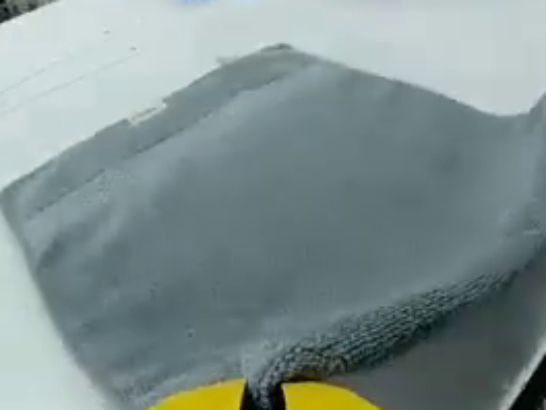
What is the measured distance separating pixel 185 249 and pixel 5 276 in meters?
0.134

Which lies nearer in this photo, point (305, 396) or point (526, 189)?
point (305, 396)

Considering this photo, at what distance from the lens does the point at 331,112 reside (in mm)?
362

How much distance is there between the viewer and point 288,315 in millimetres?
221

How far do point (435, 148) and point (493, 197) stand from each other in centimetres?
6.8

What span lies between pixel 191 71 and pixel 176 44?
0.330 feet

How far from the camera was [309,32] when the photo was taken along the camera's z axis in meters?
0.524

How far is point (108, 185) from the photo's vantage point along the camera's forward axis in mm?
322

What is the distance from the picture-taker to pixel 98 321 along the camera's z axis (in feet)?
0.747

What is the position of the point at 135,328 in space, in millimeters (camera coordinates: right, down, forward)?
(-74, 67, 223)

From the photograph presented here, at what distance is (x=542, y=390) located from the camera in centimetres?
17.1

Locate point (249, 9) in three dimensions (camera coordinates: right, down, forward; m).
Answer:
(-0.037, -0.299, 0.626)

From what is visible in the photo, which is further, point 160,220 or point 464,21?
point 464,21

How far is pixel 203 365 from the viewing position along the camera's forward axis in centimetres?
20.1

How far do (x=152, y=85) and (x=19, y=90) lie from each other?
0.221 m

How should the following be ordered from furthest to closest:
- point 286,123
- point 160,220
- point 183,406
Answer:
point 286,123
point 160,220
point 183,406

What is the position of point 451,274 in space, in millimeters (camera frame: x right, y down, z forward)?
(96, 38, 221)

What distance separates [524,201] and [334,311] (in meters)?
0.135

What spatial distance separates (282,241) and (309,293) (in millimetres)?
41

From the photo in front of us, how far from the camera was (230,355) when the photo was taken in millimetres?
205

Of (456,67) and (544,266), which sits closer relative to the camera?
(544,266)

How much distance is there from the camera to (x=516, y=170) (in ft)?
0.872

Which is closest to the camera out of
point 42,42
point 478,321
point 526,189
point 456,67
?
point 478,321
